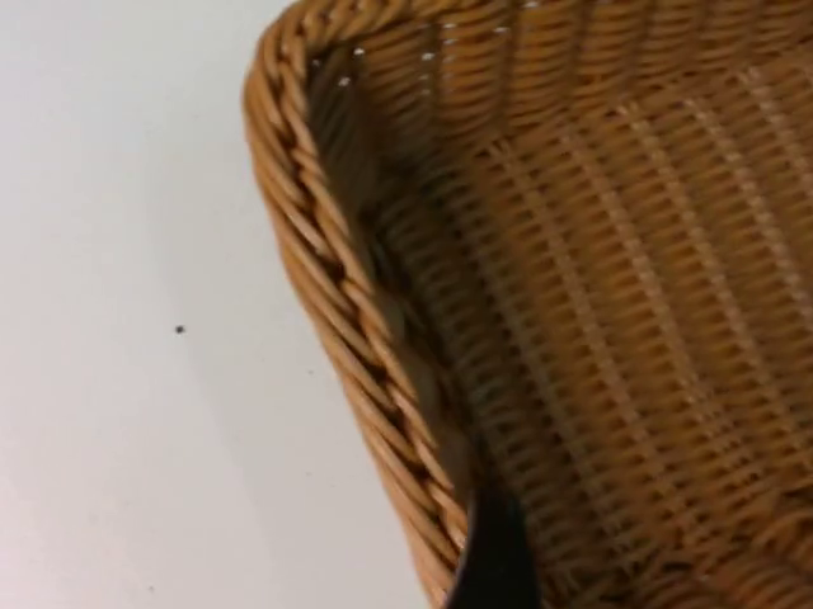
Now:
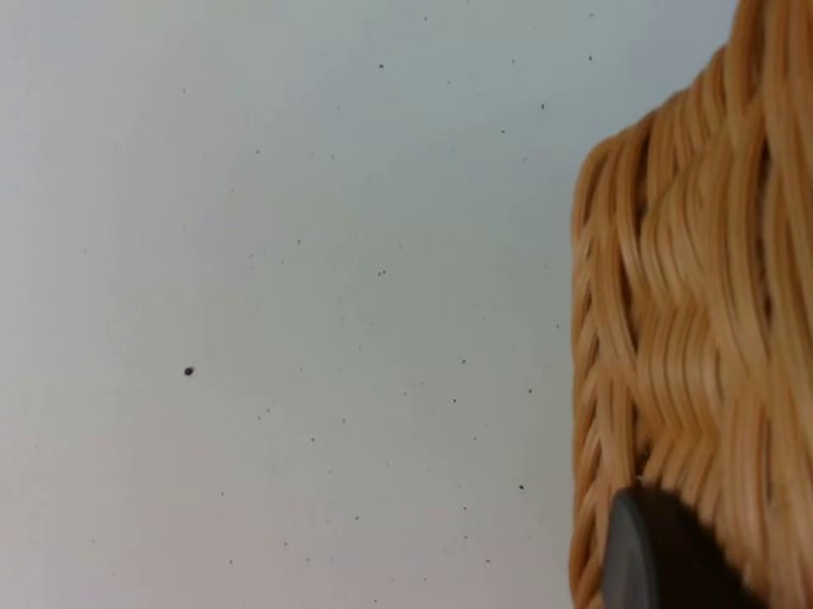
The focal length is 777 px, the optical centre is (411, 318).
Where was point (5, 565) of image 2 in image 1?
[54, 531]
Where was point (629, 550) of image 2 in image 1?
on the gripper
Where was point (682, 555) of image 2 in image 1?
on the gripper
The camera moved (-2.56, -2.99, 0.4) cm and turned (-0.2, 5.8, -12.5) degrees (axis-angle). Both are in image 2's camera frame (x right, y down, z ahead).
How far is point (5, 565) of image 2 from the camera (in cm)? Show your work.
Same point in image 1: (54, 531)
Lens distortion: small
Corrected for the turn = (54, 531) rotated by (0.2, -5.8, 12.5) degrees = (-86, 444)
Parallax in y = 444 - 565 = -121 px
Pixels from centre = 444 - 318 = 126 px
Depth = (focal length * move down - pixels from centre * move ahead) / parallax = (777 * (-2.99) - 126 * 0.4) / (-121) = (-2323.23 - 50.4) / (-121) = -2373.63 / (-121) = 19.6 cm
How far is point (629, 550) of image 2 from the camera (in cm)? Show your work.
Same point in image 1: it moves with the camera, so can't triangulate
Estimated depth ~ 10.5 cm
